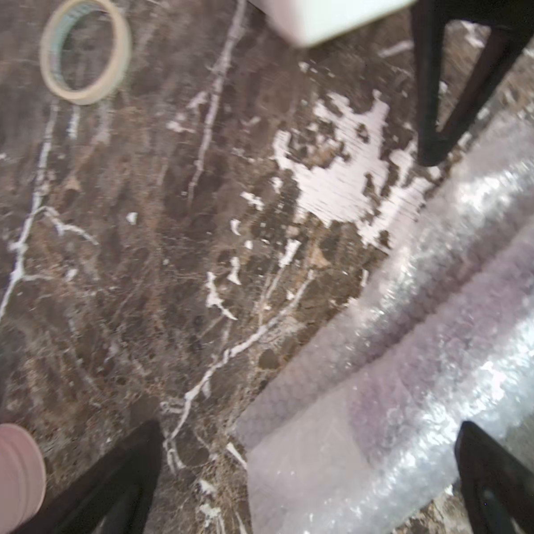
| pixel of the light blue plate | Not visible. |
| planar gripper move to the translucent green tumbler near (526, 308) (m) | Can't see any translucent green tumbler. |
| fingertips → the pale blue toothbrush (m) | Pale blue toothbrush not found. |
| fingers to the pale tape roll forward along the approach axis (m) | 0.278 |
